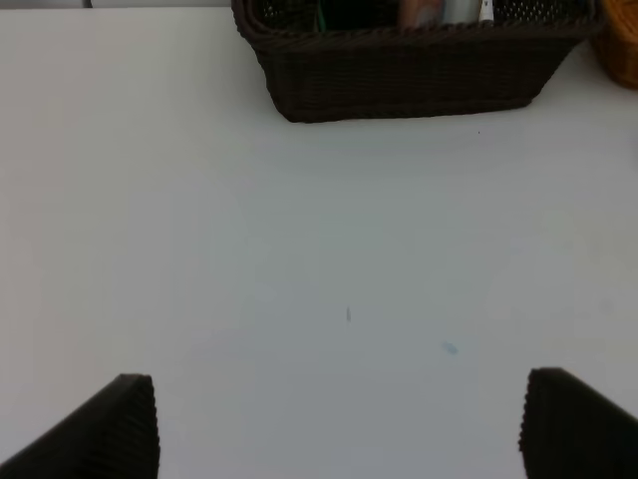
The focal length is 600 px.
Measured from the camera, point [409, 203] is 0.484 metres away.
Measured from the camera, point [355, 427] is 0.378 metres away.
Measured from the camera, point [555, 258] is 0.460 metres away.
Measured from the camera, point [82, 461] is 0.089 metres away.
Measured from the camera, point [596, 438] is 0.094 metres away.
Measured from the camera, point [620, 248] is 0.468 metres away.
